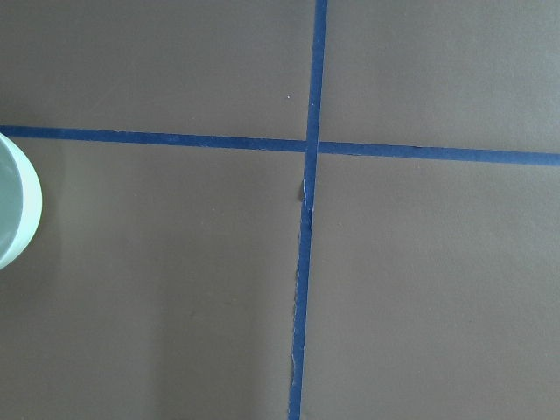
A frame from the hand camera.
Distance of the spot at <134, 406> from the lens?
Around 35.1 cm.
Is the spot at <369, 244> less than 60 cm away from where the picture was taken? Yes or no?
Yes.
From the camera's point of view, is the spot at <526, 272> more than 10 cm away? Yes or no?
Yes.
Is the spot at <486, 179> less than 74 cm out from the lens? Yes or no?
Yes.
